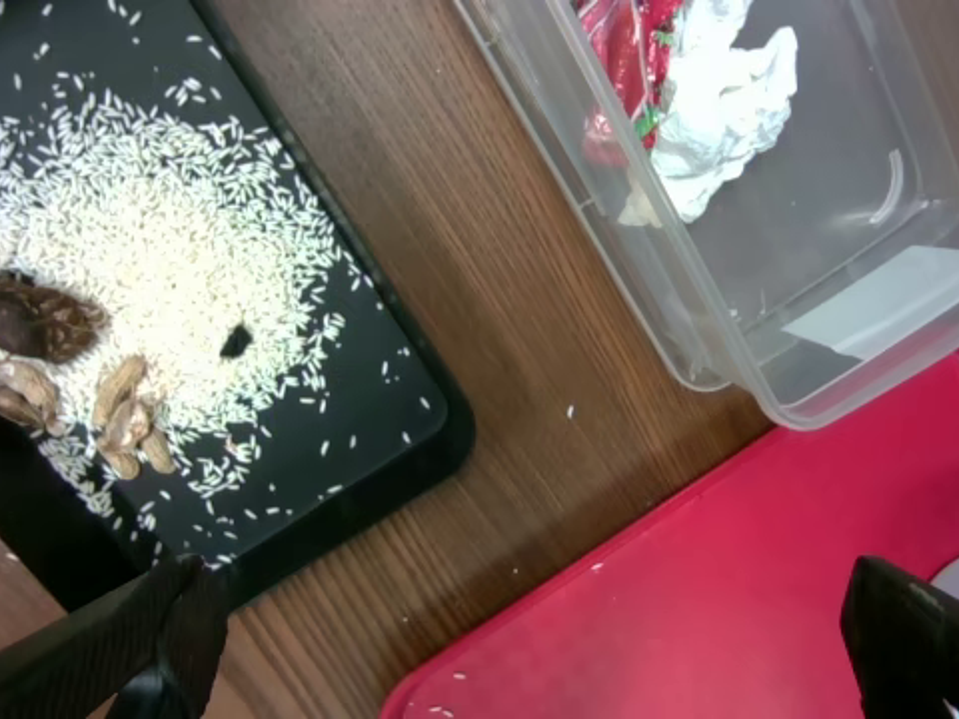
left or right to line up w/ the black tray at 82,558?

left

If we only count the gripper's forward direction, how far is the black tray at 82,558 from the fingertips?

about 15 centimetres

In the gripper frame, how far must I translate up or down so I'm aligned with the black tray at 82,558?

down 14 centimetres

